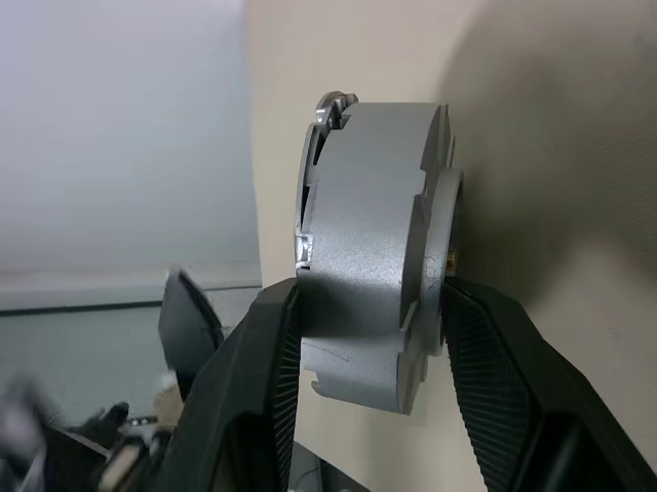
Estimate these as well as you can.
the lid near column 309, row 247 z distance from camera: 4 inches
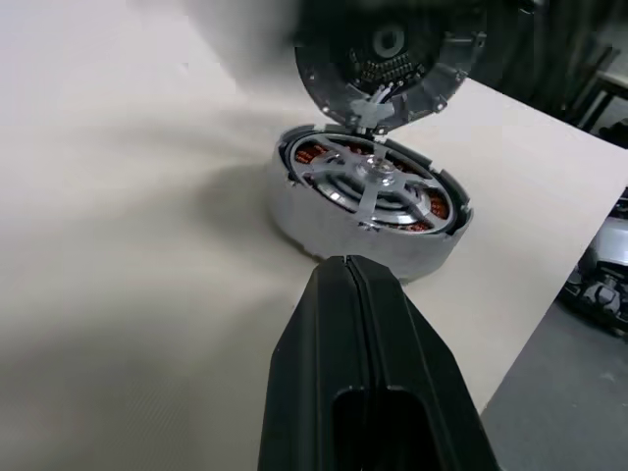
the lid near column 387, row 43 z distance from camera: 6 inches
